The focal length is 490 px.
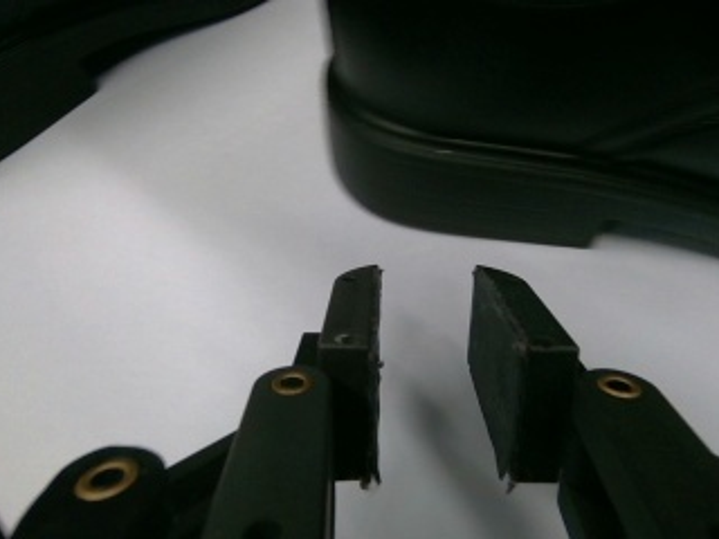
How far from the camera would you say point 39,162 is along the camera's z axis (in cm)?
20.6

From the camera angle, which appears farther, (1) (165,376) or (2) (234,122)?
(2) (234,122)

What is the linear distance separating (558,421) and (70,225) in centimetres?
18.2

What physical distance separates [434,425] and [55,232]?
15.5 cm

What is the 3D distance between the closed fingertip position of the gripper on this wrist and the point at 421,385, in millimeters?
33

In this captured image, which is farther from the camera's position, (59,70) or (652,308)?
(59,70)

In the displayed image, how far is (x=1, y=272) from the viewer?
17.7cm

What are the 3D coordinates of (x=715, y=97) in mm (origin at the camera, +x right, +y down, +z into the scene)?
(77, -37, 102)

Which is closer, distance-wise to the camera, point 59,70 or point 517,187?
point 517,187

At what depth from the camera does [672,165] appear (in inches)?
4.64

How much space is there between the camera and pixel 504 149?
127 millimetres

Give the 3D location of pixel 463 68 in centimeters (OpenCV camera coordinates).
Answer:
(2.5, -4.7, 11.3)

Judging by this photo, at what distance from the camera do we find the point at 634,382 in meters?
0.068

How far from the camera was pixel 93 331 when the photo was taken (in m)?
0.159

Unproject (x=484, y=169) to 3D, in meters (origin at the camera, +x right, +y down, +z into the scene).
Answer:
(0.033, -0.027, 0.129)

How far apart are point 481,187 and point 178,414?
0.107 metres

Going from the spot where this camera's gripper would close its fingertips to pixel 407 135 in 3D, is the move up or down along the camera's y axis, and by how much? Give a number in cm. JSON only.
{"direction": "up", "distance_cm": 4.5}

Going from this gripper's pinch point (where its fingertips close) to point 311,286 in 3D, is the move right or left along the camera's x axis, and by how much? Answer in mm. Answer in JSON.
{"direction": "left", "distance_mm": 28}

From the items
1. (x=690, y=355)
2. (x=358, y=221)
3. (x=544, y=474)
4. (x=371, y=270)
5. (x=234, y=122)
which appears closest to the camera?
(x=544, y=474)

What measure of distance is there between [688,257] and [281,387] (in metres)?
0.133

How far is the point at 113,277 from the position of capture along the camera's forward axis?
0.556 feet

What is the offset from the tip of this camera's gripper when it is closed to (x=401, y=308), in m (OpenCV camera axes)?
(0.000, 0.003, 0.035)

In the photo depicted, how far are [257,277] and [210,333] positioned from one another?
0.076ft

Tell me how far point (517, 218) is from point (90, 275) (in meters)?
0.143

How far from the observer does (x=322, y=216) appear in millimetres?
170

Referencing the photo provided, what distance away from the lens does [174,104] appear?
0.214m

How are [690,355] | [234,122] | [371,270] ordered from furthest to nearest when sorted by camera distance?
[234,122] → [690,355] → [371,270]
